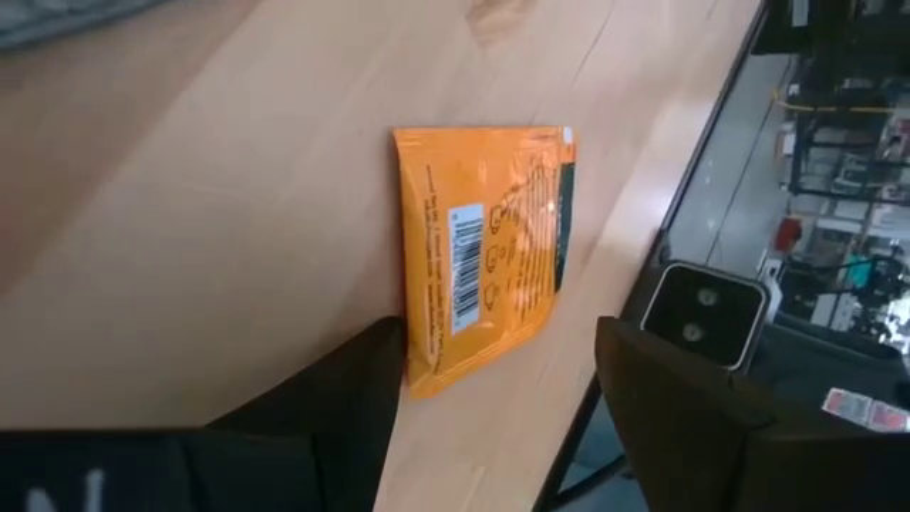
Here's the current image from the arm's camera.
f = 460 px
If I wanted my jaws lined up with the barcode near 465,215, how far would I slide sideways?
left by 0.9 cm

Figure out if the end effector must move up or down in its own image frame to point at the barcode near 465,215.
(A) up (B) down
A

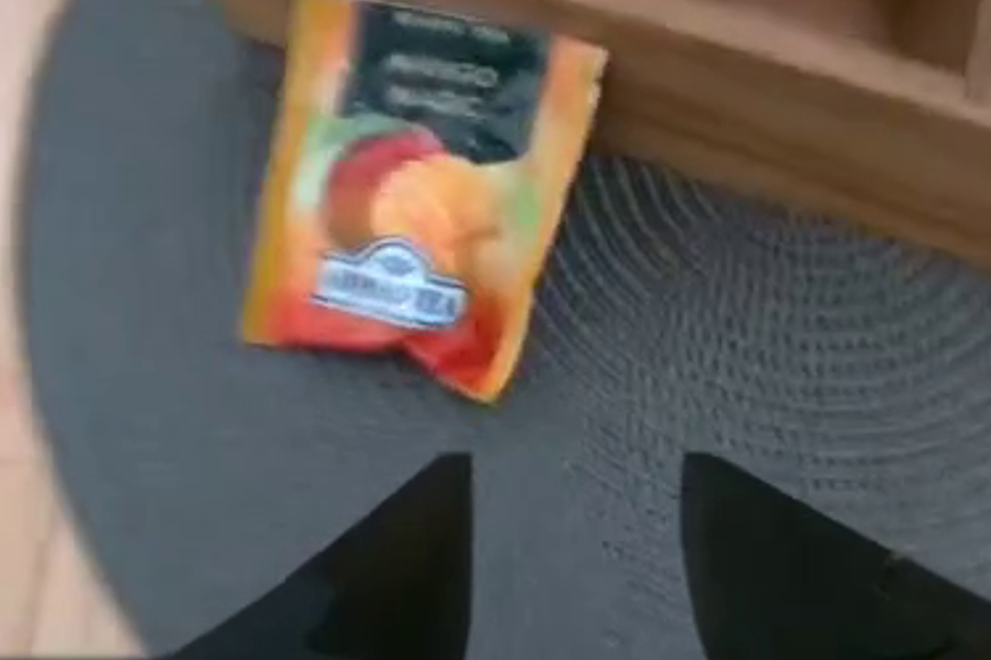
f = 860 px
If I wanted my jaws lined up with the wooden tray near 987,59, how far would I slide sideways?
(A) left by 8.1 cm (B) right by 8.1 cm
B

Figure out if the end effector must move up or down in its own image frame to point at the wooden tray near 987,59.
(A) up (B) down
A

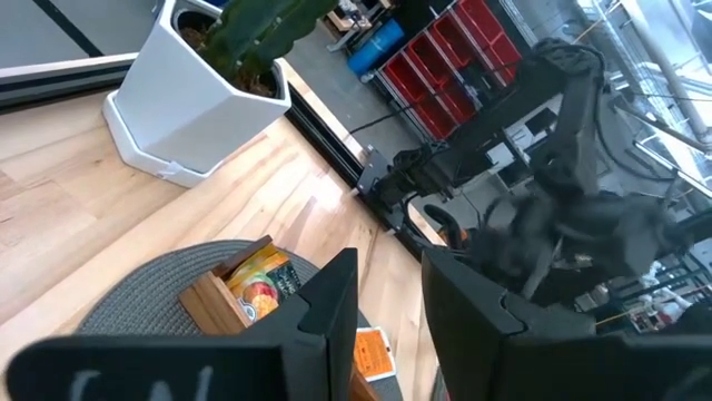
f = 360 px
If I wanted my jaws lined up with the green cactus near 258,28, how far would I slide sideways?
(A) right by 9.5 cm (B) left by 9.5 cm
B

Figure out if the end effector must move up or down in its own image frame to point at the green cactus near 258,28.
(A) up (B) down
A

